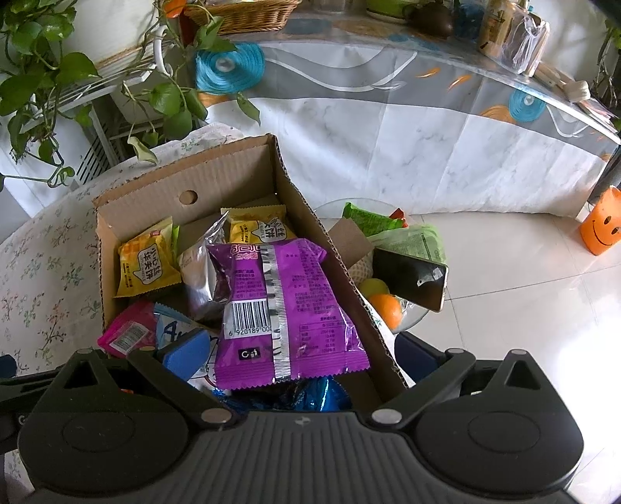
### What distance separates the purple packet seen at 283,310 from the camera? Roughly is fine.
Roughly 16 cm from the viewpoint.

### Length of the straight line joining the spot at 323,145 and the purple packet seen at 283,310? Roughly is fine.
Somewhere around 41 cm.

### In this picture, how far from the camera is the spot at 498,150? Roughly is fine.
About 50 cm from the camera.

### In this photo, does the spot at 528,150 lie less than 20 cm from the point the shot was taken from?
No.

